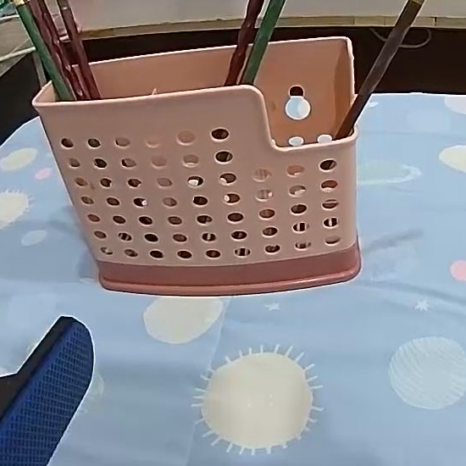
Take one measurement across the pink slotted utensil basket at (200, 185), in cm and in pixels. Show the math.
Physical size ~ 16.0 cm
Edges: (190, 50), (214, 294)
Size in pixels = sqrt((214 - 190)**2 + (294 - 50)**2) = 245 px
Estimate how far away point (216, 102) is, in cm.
26.5
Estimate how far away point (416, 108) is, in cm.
53.9
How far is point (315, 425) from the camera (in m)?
0.257
